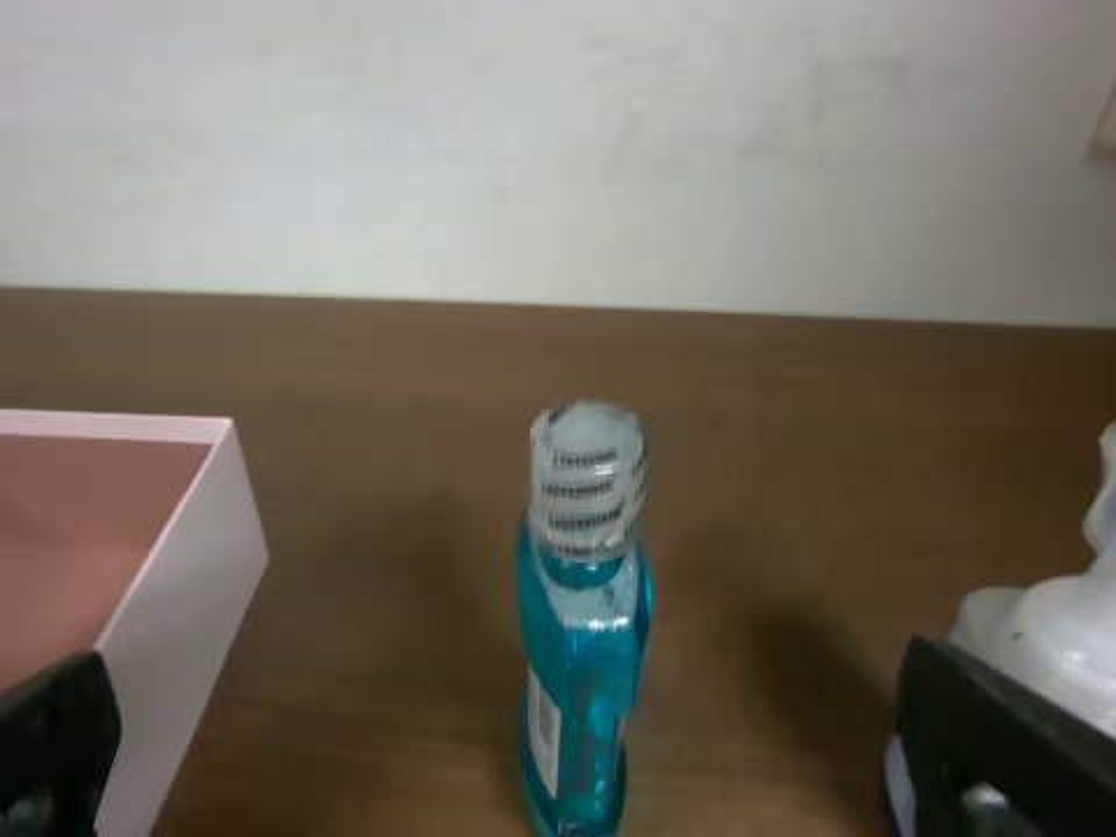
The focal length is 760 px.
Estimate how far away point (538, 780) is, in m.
0.27
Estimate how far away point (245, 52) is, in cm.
55.5
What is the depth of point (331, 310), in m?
0.64
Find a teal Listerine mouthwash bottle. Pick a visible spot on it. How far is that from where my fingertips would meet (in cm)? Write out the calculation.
Where the fingertips would meet: pixel (475, 693), depth ≈ 9.5 cm
Teal Listerine mouthwash bottle: pixel (584, 561), depth ≈ 20.4 cm
Forward = object depth − fingertip depth = 20.4 − 9.5 = 10.9 cm
Right of the fingertips ≈ 2.9 cm
Down from the fingertips ≈ 0.4 cm
Distance = √(forward² + right² + down²) = √(10.9² + 2.9² + 0.4²) = 11.3 cm
